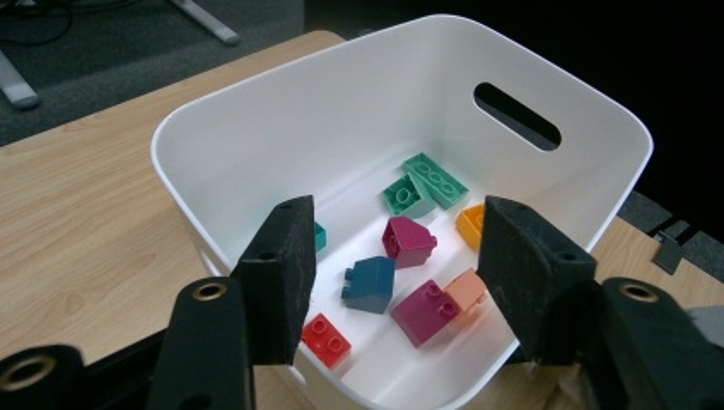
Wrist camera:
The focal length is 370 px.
- From where this photo was taken, how far away is the sloped maroon brick located at (410, 241) in mm?
- 288 mm
- Is pixel (374, 313) less than 100 mm away from where the picture was taken?
- No
- Estimate how far pixel (4, 178) lies from the sloped maroon brick located at (410, 241) in the physical scene. In mm, please.
- 339 mm
- How far into the scene is the orange brick located at (470, 224), counting from the camera in mm?
- 320 mm
- Depth estimate for the dark teal brick located at (367, 284), please. In mm, please.
- 264 mm
- I'm checking: the red brick located at (326, 337) further than 100 mm from the camera?
- Yes
- Tell me the distance from the viewpoint to the peach brick located at (468, 287). In mm, please.
- 270 mm
- Estimate depth: pixel (118, 26). In mm, please.
- 1543 mm
